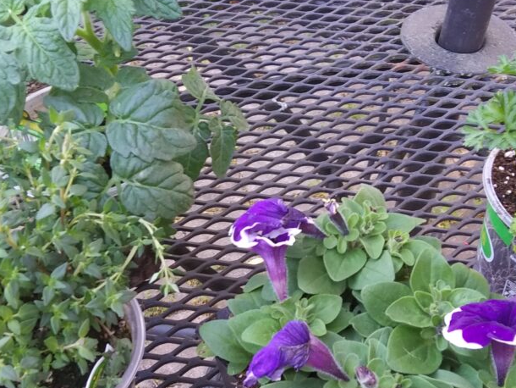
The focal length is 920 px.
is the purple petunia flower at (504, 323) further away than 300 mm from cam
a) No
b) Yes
b) Yes
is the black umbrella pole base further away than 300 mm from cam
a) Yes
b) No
a) Yes
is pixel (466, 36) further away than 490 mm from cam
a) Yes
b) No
a) Yes
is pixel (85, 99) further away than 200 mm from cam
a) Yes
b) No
a) Yes
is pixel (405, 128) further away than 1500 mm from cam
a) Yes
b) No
b) No
